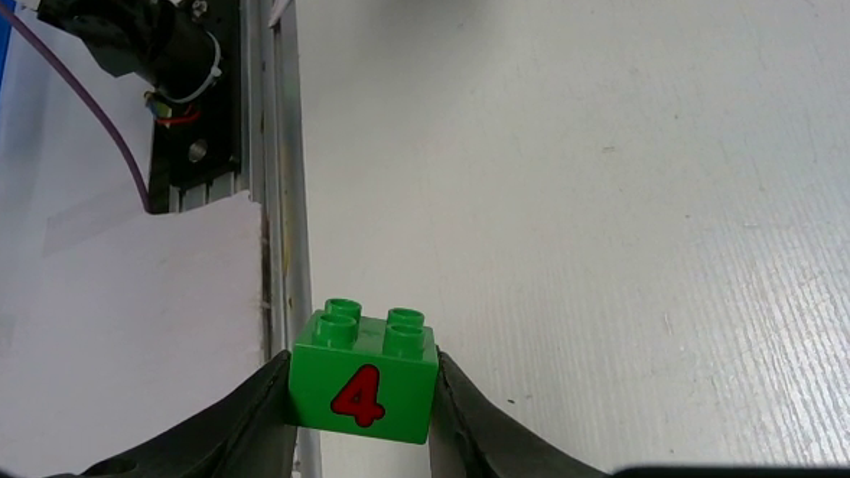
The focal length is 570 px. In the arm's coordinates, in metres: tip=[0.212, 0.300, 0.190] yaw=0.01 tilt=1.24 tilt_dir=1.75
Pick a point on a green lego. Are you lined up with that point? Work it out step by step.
Green lego: at (364, 373)
Where the gripper would land, going straight down: (364, 364)
Offset right in the image ~ 0.013 m
Offset up in the image ~ -0.007 m
Image right, in the arm's axes = (cos(yaw), sin(yaw)) = (cos(0.01), sin(0.01)) = (1.000, 0.010)
Image up, in the arm's axes = (-sin(yaw), cos(yaw)) = (-0.010, 1.000)
Move = offset right * image right + offset up * image up = 0.013 * (1.000, 0.010) + (-0.007) * (-0.010, 1.000) = (0.013, -0.007) m
New position = tip + move = (0.212, 0.300) + (0.013, -0.007) = (0.225, 0.293) m
Distance to move = sqrt(0.013**2 + (-0.007)**2) = 0.015 m
Lined up (within 0.02 m)? 0.015 < 0.02, so yes
